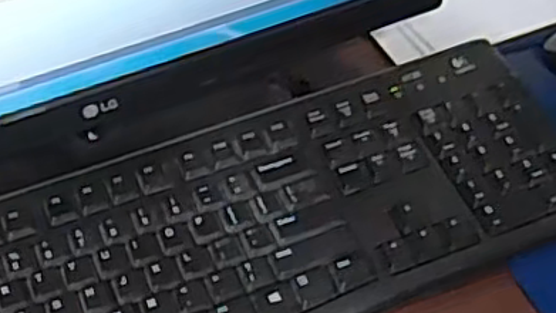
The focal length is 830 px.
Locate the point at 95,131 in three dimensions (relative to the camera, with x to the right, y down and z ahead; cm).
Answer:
(-12.1, -1.6, 54.5)

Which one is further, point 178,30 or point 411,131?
point 411,131

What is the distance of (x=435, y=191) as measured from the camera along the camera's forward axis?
0.492 m

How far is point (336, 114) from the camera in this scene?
522 mm

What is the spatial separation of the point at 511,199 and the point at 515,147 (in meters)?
0.040

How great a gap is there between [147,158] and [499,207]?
0.208 m

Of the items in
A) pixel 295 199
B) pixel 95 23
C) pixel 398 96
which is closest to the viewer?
pixel 95 23

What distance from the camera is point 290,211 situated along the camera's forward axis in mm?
478

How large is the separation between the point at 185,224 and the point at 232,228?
1.06 inches

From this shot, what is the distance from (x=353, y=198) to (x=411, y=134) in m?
0.061

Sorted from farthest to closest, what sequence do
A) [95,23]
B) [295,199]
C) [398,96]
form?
[398,96], [295,199], [95,23]

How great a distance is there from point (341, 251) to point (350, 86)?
0.124 meters

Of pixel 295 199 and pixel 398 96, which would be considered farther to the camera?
pixel 398 96

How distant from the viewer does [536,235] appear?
0.477 metres

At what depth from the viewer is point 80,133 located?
53.8 centimetres

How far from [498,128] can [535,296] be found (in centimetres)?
10.8

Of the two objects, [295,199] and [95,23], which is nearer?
[95,23]

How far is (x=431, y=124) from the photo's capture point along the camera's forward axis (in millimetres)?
521

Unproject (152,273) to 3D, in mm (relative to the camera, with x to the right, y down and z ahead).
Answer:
(-69, 65, 451)

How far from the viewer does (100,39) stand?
1.453 feet

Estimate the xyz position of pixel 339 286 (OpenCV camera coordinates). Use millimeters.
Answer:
(33, 71, 452)

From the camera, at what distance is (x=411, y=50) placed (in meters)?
0.606

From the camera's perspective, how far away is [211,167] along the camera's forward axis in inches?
19.61
